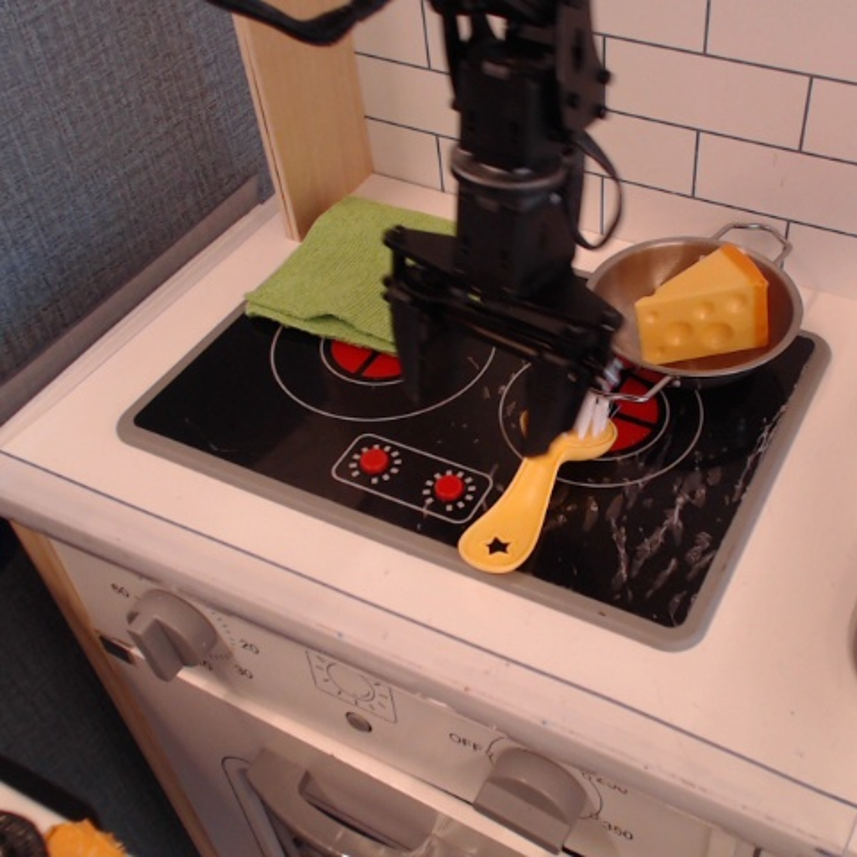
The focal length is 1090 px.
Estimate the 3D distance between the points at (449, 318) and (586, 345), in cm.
6.1
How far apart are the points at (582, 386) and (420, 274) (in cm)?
7.7
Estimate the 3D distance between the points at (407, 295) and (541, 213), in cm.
6.6
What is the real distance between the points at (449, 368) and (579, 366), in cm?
7.8
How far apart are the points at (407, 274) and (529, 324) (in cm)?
5.2
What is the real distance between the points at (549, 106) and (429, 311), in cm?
9.8
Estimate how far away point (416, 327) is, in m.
0.42
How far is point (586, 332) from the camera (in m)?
0.39
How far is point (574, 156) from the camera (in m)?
0.39
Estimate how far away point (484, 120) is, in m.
0.36
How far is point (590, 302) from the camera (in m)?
0.39
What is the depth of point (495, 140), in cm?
35.8
